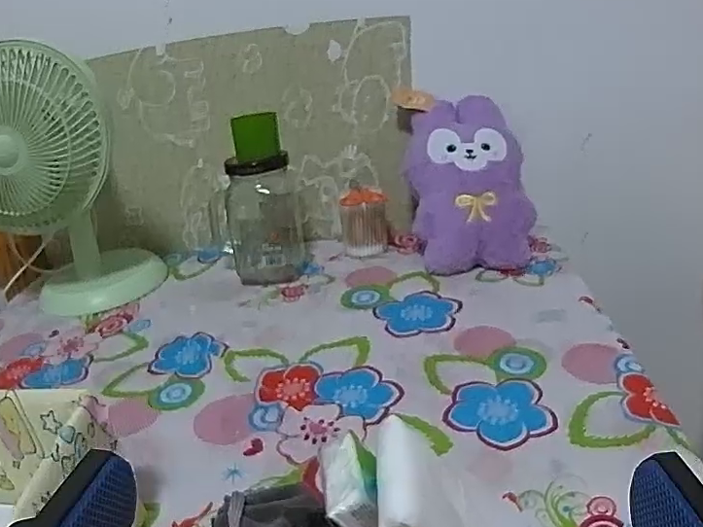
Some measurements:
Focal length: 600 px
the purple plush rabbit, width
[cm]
12.0 centimeters
